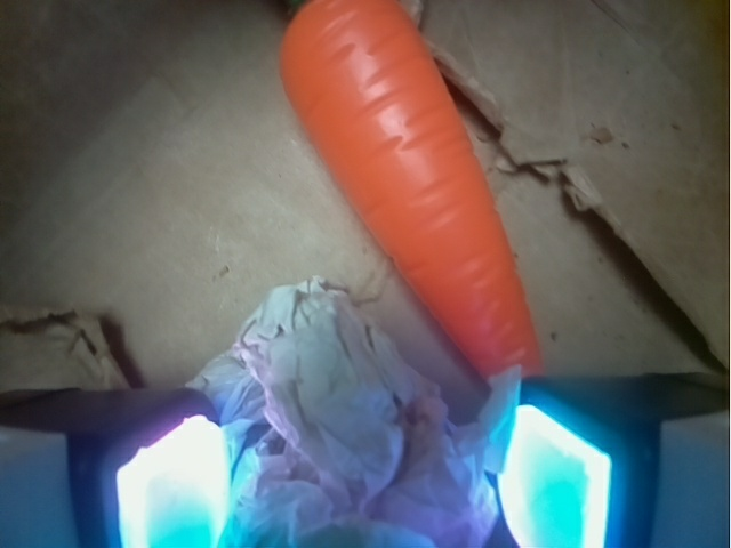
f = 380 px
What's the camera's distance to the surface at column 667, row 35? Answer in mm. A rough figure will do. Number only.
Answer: 91
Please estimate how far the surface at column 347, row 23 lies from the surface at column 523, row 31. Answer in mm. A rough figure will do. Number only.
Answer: 58
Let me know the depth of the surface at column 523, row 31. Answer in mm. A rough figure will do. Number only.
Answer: 93
